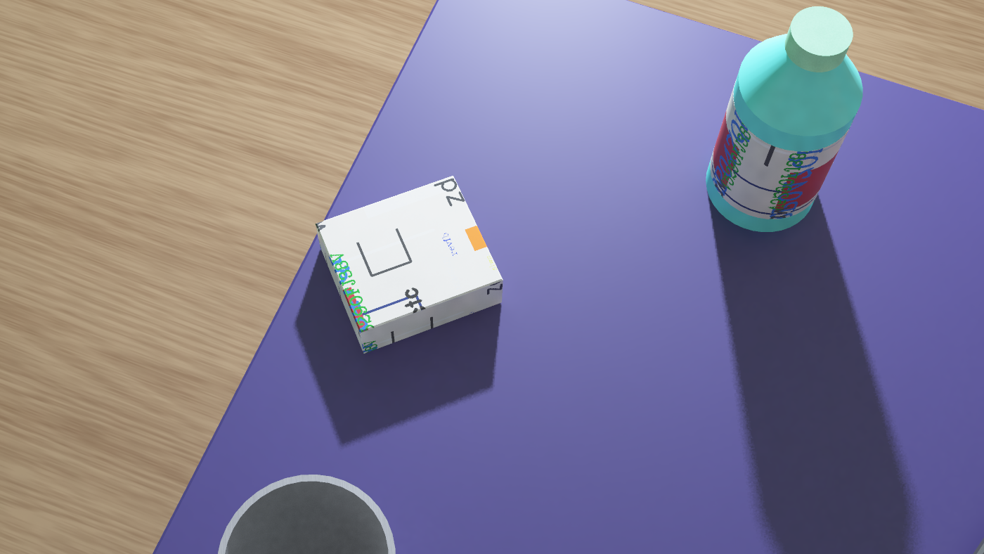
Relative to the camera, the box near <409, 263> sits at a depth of 67.0 cm.
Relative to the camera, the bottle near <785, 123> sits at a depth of 62.7 cm.
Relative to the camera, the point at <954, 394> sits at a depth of 67.2 cm.
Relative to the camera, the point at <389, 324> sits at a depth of 65.7 cm.
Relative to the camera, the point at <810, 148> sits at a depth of 63.9 cm.
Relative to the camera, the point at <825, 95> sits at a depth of 61.8 cm.
